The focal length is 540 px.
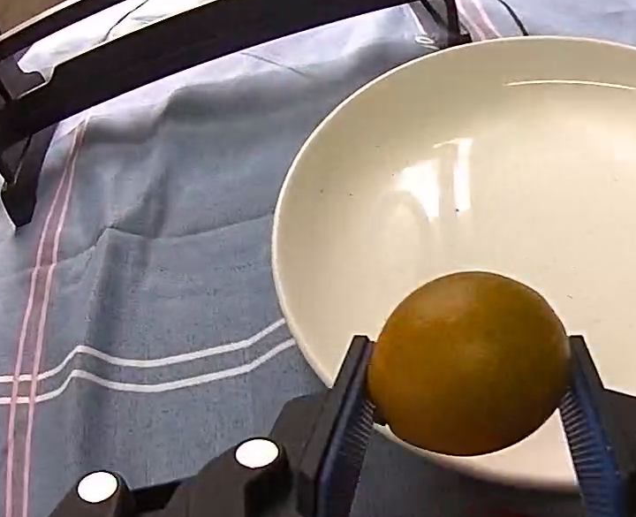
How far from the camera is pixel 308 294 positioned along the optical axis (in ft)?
0.72

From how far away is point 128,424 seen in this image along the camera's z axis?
23.2 cm

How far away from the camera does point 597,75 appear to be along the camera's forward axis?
26.9 cm

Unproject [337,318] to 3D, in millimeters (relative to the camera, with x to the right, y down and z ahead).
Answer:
(8, 24, 218)

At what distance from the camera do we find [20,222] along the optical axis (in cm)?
35.5

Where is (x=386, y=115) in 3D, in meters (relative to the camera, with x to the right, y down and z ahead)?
(0.036, -0.077, 0.285)

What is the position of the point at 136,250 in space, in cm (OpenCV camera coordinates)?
(-10.4, -0.3, 29.8)

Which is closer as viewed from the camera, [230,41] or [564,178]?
[564,178]

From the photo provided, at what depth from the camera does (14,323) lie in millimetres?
296

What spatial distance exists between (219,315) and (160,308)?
0.116 ft

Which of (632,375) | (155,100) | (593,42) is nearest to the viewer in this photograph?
(632,375)

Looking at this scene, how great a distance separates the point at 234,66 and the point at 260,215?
6.38 inches

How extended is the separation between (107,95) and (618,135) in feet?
1.16

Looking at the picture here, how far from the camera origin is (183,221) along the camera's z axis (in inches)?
12.21

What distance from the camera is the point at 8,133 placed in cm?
36.7

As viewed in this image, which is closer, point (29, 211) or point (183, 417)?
point (183, 417)

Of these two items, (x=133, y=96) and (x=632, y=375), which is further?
(x=133, y=96)

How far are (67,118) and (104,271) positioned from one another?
215 millimetres

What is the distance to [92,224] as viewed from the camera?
322 mm

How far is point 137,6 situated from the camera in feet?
1.71

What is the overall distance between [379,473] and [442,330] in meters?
0.12

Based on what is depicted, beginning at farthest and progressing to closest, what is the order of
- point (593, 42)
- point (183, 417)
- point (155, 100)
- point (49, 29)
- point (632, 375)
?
point (155, 100), point (49, 29), point (593, 42), point (183, 417), point (632, 375)

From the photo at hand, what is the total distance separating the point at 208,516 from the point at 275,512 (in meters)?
0.01
